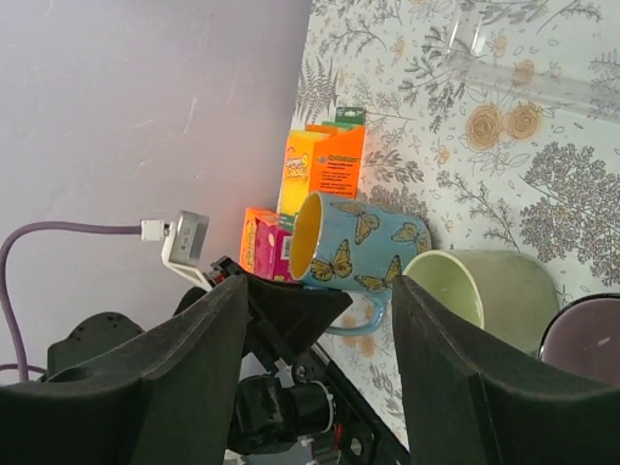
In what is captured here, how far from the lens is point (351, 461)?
0.585 metres

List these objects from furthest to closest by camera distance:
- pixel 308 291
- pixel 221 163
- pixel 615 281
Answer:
1. pixel 221 163
2. pixel 308 291
3. pixel 615 281

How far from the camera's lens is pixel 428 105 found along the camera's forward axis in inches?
18.63

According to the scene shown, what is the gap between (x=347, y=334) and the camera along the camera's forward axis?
22.59 inches

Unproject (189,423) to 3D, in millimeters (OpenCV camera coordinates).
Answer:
(-22, 34, 88)

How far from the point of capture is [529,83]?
14.59 inches

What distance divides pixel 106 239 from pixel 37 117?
0.645 feet

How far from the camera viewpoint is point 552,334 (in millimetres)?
264

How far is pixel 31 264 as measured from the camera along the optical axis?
0.696 metres

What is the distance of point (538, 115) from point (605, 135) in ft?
0.187

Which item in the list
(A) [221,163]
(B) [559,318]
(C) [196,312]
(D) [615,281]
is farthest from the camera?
(A) [221,163]

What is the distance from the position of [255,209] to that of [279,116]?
0.518ft

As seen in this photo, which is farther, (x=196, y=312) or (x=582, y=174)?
(x=582, y=174)

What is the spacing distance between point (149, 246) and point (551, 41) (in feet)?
2.044

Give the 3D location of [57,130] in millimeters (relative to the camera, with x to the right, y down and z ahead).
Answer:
(-340, -137, 648)

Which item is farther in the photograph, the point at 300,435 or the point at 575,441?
the point at 300,435

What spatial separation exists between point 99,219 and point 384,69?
1.528 feet

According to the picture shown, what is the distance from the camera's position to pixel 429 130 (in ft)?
1.547

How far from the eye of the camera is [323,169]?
555 millimetres

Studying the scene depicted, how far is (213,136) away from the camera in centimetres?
74.3

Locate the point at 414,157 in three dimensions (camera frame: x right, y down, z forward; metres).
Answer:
(0.109, -0.078, 0.492)

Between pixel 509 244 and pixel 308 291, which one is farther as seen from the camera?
pixel 308 291

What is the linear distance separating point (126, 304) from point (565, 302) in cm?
65.5
